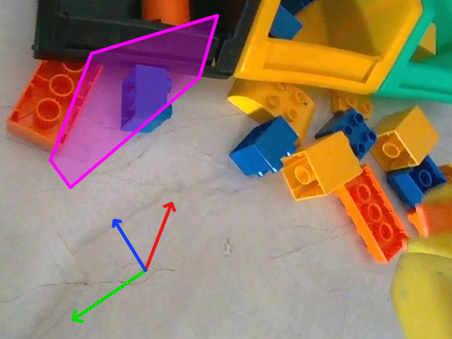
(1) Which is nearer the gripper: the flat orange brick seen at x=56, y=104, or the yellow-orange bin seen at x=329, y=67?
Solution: The flat orange brick.
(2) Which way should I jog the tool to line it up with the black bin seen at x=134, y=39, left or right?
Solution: Left.
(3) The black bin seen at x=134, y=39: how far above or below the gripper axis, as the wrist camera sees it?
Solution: Up 0.010 metres.
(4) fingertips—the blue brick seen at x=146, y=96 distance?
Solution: 0.151 metres.
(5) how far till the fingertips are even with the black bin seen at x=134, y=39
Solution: 0.162 metres.
